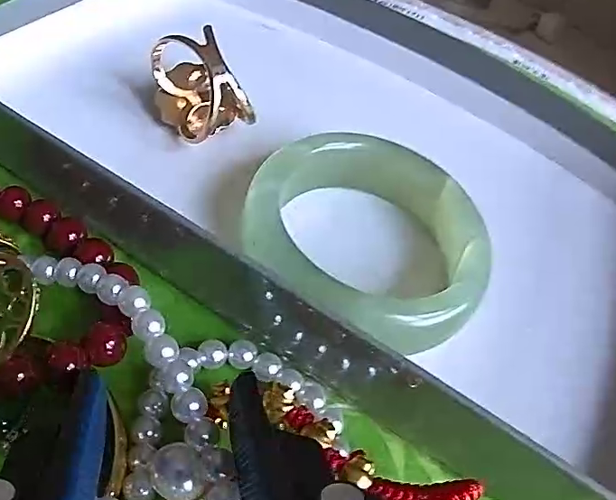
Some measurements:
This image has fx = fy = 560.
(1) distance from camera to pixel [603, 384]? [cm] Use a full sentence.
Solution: The depth of pixel [603, 384] is 16.8 centimetres.
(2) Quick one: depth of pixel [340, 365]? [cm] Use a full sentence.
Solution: The range from the camera to pixel [340, 365] is 13.4 centimetres.
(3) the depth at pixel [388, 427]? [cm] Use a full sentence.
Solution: The depth of pixel [388, 427] is 14.1 centimetres.
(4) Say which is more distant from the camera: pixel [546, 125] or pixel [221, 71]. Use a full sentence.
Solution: Comparing pixel [221, 71] and pixel [546, 125], the more distant object is pixel [546, 125].
